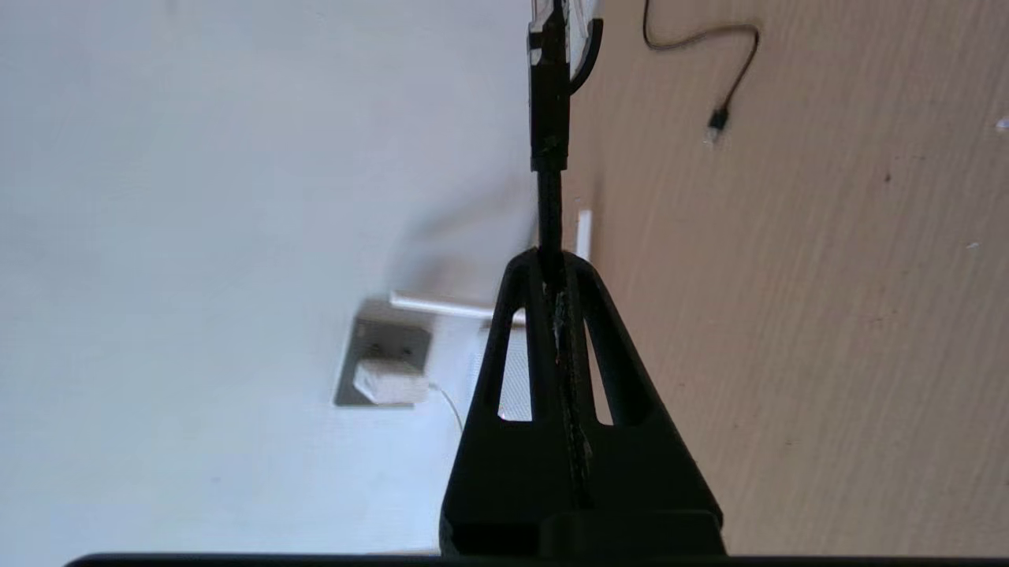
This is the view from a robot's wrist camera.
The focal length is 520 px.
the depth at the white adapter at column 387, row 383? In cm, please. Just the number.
48.9
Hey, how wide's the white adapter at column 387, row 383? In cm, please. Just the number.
4.4
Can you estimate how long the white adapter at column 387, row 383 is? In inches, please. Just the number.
2.8
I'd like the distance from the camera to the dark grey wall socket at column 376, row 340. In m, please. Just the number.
0.502
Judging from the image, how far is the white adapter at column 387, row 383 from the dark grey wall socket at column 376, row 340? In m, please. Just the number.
0.043
